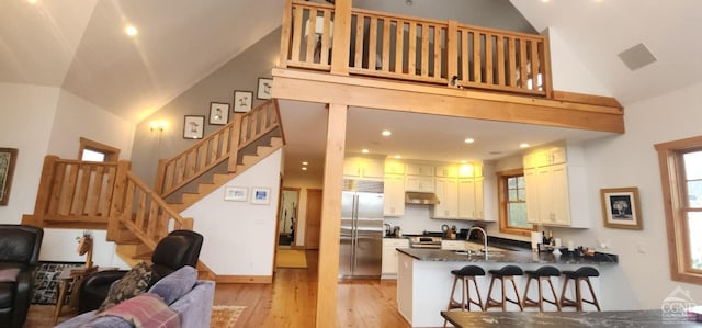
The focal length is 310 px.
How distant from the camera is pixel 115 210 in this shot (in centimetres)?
426

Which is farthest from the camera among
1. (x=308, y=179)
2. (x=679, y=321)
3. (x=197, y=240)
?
(x=308, y=179)

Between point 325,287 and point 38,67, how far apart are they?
15.9 ft

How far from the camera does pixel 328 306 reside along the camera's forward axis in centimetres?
281

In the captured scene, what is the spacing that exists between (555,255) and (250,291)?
443cm

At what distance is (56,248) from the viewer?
13.4 ft

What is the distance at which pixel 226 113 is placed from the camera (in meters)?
6.88

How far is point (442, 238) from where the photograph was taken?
20.6 ft

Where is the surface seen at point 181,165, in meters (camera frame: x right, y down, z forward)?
(-3.05, 0.02, 5.52)

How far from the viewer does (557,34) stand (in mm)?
3875

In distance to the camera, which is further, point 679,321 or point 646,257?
point 646,257

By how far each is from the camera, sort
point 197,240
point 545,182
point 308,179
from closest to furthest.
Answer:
point 197,240
point 545,182
point 308,179

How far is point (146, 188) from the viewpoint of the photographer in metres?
4.53

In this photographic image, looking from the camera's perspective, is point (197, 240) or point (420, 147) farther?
point (420, 147)

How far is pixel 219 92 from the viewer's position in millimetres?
6914

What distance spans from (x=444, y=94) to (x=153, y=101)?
5772 millimetres

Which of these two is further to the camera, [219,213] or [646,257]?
[219,213]

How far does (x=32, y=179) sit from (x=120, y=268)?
1.73 meters

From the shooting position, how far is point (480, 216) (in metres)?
6.11

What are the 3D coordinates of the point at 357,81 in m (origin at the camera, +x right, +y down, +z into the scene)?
(0.06, -0.88, 3.29)

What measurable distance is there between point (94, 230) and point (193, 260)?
2.00 m

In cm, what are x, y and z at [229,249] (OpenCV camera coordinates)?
(-207, 146, 524)

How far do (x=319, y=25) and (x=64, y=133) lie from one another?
13.6 feet
